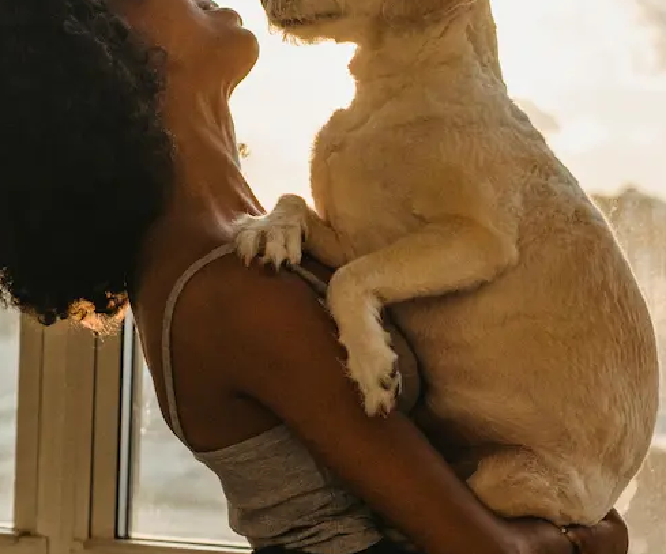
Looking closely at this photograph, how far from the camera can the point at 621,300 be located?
3.97 ft

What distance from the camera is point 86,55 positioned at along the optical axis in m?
1.24

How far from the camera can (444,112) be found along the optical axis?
1214 mm

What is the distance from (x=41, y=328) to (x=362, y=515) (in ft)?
3.76

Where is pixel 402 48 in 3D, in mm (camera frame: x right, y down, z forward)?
(75, -248, 1275)

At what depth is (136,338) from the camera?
7.22 ft

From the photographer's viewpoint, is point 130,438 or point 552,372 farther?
point 130,438

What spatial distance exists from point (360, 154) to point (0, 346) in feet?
4.39

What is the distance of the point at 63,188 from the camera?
4.13ft

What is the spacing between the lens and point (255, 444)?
47.1 inches

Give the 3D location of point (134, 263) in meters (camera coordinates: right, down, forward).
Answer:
(-0.22, -0.02, 1.32)

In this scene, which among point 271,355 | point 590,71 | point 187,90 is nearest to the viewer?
point 271,355

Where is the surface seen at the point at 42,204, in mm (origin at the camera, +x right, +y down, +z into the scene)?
(-310, -77, 1273)

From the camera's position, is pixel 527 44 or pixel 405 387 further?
pixel 527 44

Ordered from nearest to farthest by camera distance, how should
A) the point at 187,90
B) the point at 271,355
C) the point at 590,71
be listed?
the point at 271,355
the point at 187,90
the point at 590,71

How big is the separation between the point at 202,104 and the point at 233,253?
268 mm

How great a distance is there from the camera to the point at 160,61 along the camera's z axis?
1324mm

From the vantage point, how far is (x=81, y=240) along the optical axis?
4.28 ft

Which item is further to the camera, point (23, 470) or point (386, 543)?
point (23, 470)

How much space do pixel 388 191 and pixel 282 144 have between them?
0.93 m

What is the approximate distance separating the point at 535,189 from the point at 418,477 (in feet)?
1.05

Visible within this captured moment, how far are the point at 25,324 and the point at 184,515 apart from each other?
466 mm

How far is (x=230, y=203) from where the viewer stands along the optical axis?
4.39ft
